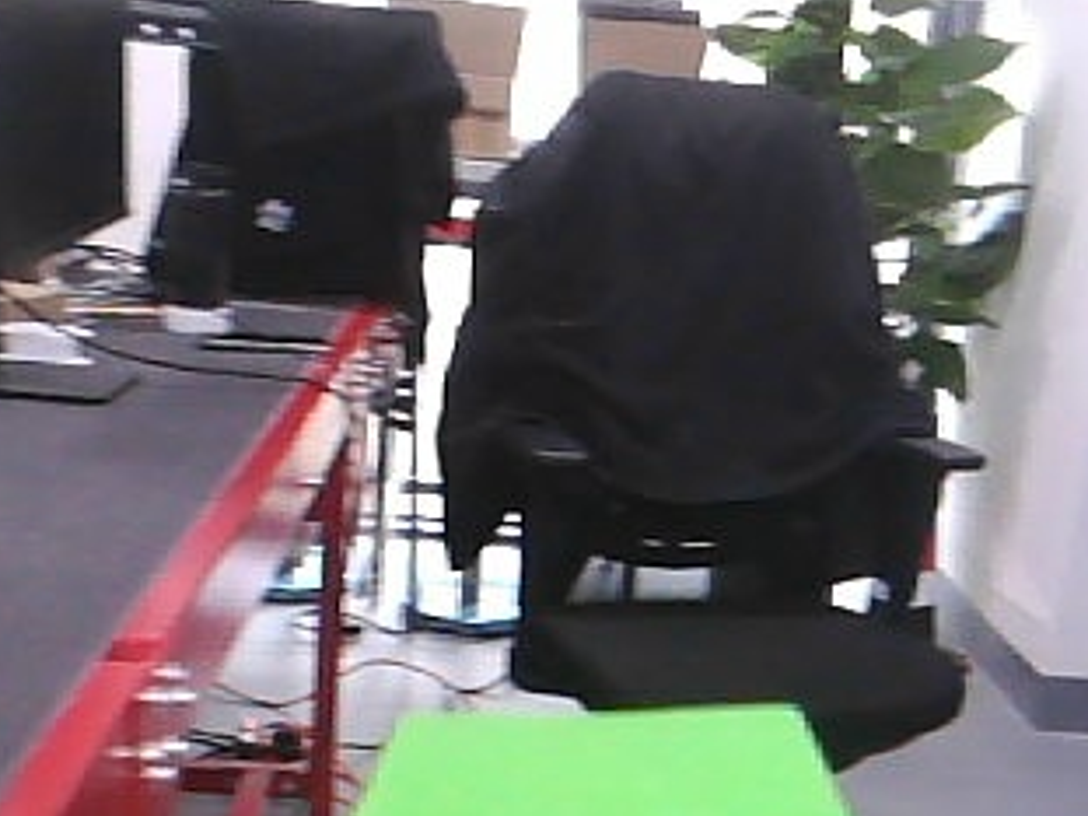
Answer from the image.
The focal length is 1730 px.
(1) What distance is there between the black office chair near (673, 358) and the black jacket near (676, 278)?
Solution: That's roughly 10.5 cm.
